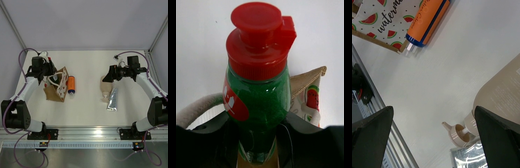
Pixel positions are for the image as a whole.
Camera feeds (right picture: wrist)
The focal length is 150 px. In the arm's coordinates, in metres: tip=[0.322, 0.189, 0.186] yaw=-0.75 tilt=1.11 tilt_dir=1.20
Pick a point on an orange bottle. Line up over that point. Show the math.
Orange bottle: at (428, 20)
Spot straight below the gripper: (487, 107)
Gap right in the image ≈ -0.116 m
Gap up in the image ≈ 0.209 m
Image right, in the arm's axes = (cos(yaw), sin(yaw)) = (cos(-0.75), sin(-0.75)) = (0.732, -0.682)
Image up, in the arm's axes = (-sin(yaw), cos(yaw)) = (0.682, 0.732)
Move = gap right × image right + gap up × image up = -0.116 × (0.732, -0.682) + 0.209 × (0.682, 0.732) = (0.058, 0.232) m
Goal = tip + move = (0.322, 0.189) + (0.058, 0.232) = (0.380, 0.421) m
Distance to move = √(0.058² + 0.232²) = 0.239 m
Already lined up (within 0.02 m)? 0.239 ≥ 0.02, so no
